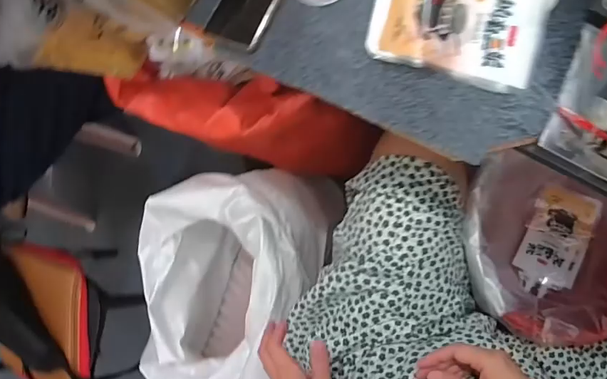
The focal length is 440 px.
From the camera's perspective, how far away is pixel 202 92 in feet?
2.096

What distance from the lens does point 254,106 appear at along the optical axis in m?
0.635

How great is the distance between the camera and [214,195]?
2.084 ft

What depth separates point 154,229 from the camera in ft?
2.195

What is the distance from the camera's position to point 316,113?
2.251ft

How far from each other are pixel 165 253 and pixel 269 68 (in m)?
0.398

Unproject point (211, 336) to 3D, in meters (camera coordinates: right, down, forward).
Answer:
(-0.195, 0.307, 0.866)

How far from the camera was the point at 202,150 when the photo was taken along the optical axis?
4.003ft

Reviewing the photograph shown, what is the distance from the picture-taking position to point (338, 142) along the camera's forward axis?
87.5 cm

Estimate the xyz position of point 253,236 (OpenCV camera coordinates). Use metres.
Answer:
(-0.074, 0.069, 0.634)

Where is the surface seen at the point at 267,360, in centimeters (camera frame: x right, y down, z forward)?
(-4.1, 17.9, 43.3)

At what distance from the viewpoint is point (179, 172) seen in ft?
4.116

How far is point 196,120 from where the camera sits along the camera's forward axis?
653 millimetres

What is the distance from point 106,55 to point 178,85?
157 mm
